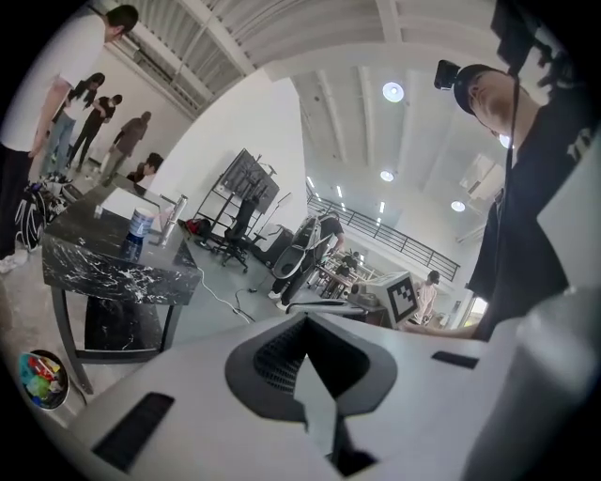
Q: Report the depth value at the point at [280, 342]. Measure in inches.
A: Depth: 3 inches.
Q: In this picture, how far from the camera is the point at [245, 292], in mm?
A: It's about 1618 millimeters away.
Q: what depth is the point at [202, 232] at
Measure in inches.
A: Roughly 89 inches.
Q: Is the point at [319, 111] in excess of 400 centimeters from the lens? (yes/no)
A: yes
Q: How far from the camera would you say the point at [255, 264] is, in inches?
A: 116 inches or so.
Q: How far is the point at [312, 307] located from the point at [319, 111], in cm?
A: Best guess: 748 centimeters.
